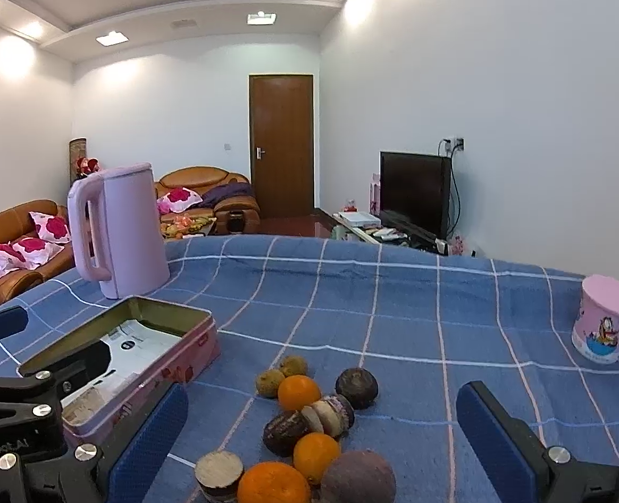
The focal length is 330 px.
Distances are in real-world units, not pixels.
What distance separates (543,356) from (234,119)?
442.5 cm

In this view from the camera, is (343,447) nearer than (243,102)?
Yes

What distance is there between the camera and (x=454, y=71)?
1505mm

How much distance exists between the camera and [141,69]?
3.550 meters

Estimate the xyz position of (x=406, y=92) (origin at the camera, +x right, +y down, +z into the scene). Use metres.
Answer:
(0.666, -1.147, 2.060)

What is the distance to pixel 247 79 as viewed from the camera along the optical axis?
3.971m

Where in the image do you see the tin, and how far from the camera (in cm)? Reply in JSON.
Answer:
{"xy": [190, 353], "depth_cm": 29.5}

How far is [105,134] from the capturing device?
11.957 feet

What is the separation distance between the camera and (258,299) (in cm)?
47.1

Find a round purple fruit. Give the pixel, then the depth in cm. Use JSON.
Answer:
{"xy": [358, 487], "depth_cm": 14.3}

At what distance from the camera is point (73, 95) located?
3.345 metres

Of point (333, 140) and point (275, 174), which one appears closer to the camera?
point (333, 140)

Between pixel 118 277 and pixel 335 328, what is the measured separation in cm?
36.7

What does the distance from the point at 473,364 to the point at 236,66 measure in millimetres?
4610

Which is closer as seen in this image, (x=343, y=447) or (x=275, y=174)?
(x=343, y=447)

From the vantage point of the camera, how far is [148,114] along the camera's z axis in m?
3.750

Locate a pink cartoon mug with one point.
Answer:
[607, 319]

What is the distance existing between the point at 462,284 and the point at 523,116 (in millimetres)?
1173

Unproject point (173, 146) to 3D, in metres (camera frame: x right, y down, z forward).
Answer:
(-1.807, -1.442, 3.956)

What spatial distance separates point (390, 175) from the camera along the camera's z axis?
6.856ft
